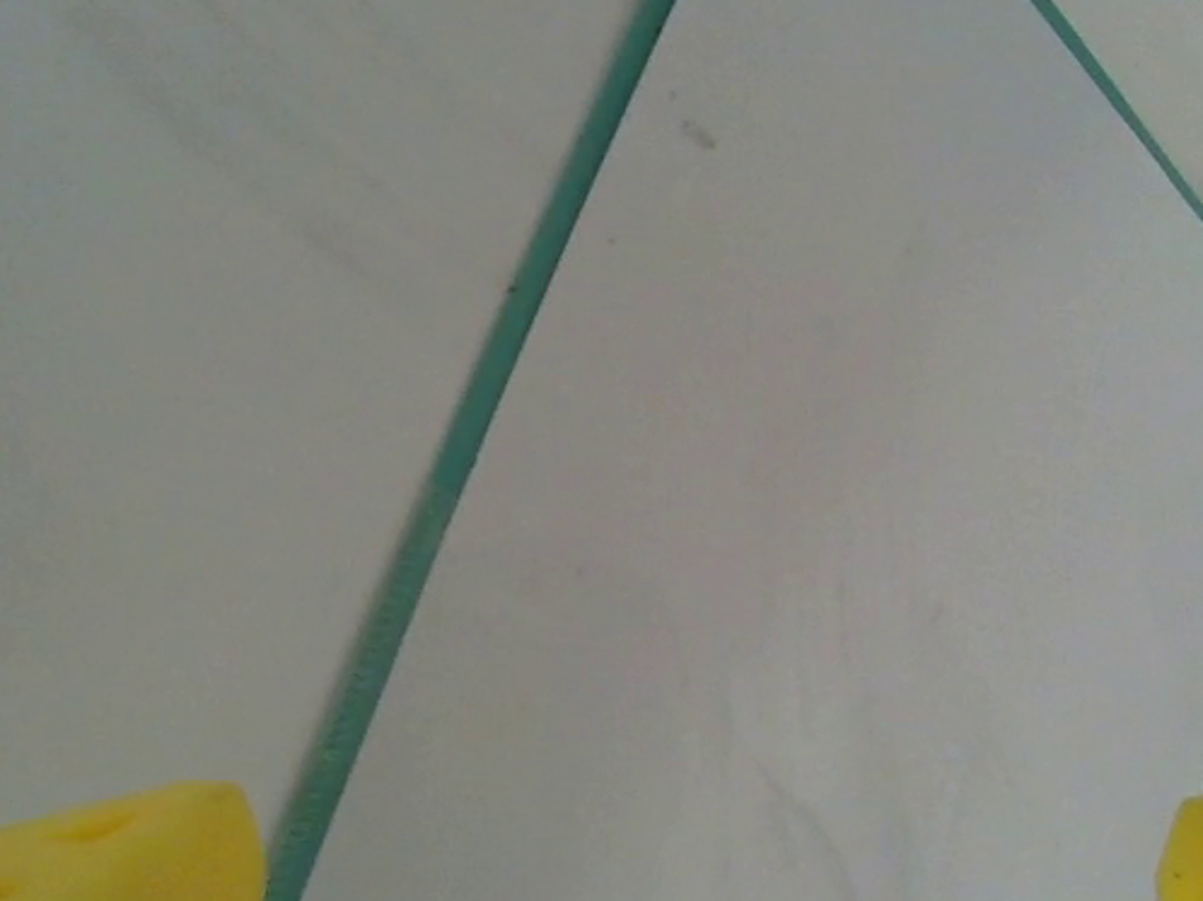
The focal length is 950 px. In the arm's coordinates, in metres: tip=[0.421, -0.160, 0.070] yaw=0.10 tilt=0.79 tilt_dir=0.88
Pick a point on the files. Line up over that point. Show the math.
Files: at (827, 597)
Going straight down, the gripper lands at: (490, 741)
Error right in the picture ≈ 0.066 m
Error up in the picture ≈ 0.019 m
Picture right, in the arm's axes = (cos(yaw), sin(yaw)) = (cos(0.10), sin(0.10)) = (0.995, 0.100)
Picture up, in the arm's axes = (-sin(yaw), cos(yaw)) = (-0.100, 0.995)
Move = error right × picture right + error up × picture up = 0.066 × (0.995, 0.100) + 0.019 × (-0.100, 0.995) = (0.064, 0.026) m
Goal = tip + move = (0.421, -0.160) + (0.064, 0.026) = (0.485, -0.134) m
Length of the move = √(0.064² + 0.026²) = 0.069 m
Lined up before the move (within 0.02 m)? 0.069 ≥ 0.02, so no
